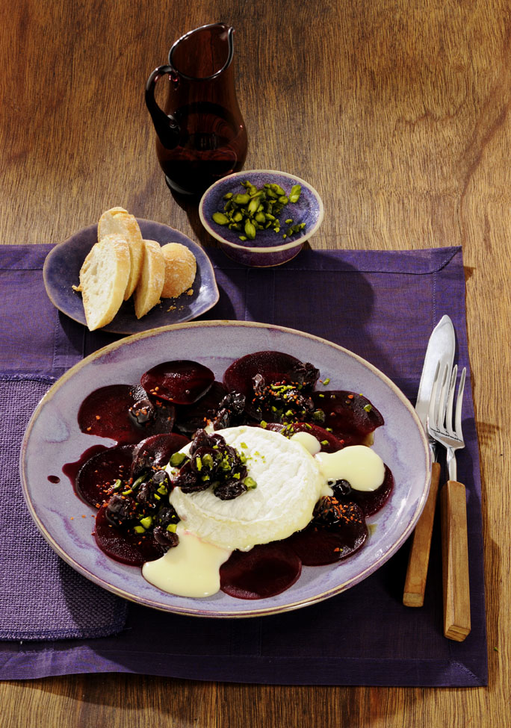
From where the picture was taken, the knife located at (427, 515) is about 0.675 m away.
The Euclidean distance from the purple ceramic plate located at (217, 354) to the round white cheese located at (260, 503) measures 0.126 m.
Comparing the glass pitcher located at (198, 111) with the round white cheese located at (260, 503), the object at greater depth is the glass pitcher.
